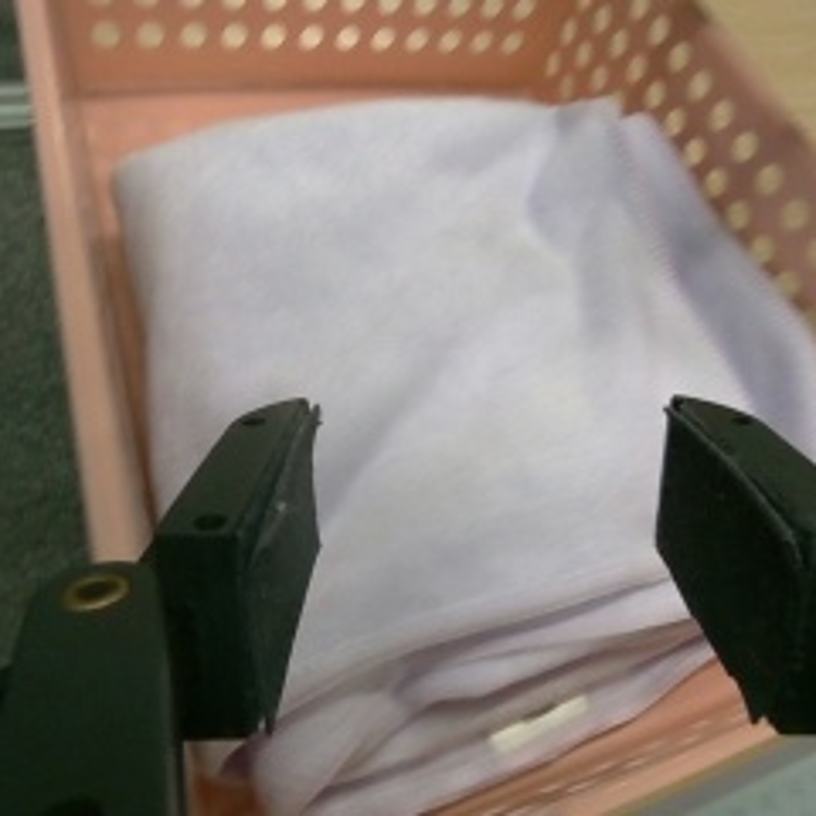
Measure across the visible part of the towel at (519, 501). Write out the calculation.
Actual size: about 19.1 cm
Opposite edges: (404, 100), (586, 734)
Size in the image = sqrt((586 - 404)^2 + (734 - 100)^2) = 660 px
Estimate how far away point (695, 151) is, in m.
0.258
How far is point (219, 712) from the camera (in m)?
0.073
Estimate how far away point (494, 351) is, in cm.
20.1
